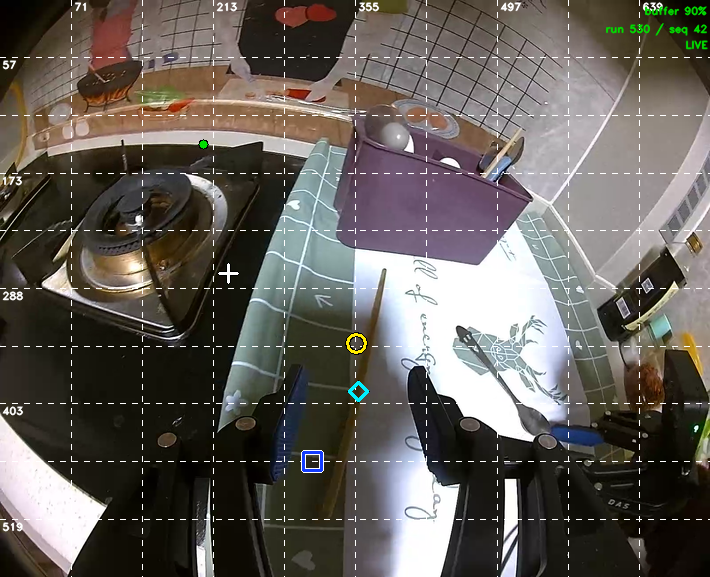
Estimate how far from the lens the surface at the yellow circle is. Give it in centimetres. 20.2 centimetres
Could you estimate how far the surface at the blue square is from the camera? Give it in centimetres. 14.3 centimetres
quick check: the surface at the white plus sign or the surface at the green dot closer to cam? The surface at the white plus sign
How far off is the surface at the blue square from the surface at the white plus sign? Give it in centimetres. 15.1 centimetres
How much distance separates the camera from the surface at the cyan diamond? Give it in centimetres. 17.9 centimetres
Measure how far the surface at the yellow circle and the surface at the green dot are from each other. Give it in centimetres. 36.7 centimetres
